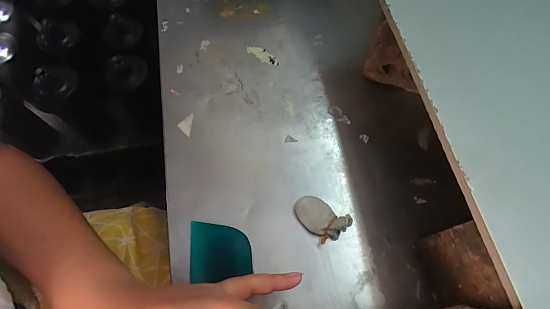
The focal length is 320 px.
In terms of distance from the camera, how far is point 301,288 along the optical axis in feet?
0.961

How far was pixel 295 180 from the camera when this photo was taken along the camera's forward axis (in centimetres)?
33.9

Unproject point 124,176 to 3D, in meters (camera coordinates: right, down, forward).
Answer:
(-0.398, 0.059, 0.833)

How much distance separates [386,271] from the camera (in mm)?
304

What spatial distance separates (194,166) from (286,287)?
6.69 inches

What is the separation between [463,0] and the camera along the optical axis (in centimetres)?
29.1

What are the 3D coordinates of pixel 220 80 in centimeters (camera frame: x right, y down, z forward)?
(-6.5, -8.9, 37.7)

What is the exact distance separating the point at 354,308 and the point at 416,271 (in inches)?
2.79

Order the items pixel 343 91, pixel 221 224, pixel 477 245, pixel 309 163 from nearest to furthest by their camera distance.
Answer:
pixel 477 245
pixel 221 224
pixel 309 163
pixel 343 91

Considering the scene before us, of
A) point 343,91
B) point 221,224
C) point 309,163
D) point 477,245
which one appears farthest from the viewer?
point 343,91

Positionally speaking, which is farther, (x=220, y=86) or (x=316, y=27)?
(x=316, y=27)

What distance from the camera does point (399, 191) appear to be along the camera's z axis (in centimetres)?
33.8

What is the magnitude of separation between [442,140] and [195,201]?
237 millimetres

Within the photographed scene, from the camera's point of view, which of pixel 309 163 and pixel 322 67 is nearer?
pixel 309 163

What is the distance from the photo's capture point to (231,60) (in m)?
0.396

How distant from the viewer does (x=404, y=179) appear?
0.344 metres

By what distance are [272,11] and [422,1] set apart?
0.702ft

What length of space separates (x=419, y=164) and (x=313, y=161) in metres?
0.117

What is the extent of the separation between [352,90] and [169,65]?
23.2 cm

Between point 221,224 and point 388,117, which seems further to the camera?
point 388,117

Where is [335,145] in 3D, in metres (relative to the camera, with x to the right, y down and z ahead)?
(0.069, -0.010, 0.355)

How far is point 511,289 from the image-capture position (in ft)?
0.628

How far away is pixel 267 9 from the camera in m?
0.436
